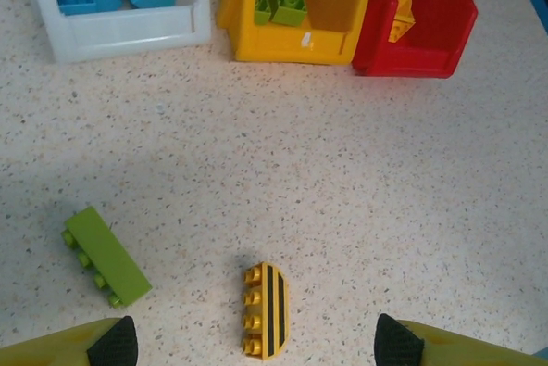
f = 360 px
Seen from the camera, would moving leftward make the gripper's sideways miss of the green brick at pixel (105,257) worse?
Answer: no
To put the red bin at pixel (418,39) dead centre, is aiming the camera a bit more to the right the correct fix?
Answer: yes
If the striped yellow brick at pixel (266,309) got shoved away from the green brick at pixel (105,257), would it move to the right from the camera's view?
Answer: yes
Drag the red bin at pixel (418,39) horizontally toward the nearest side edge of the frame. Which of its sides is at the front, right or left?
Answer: right
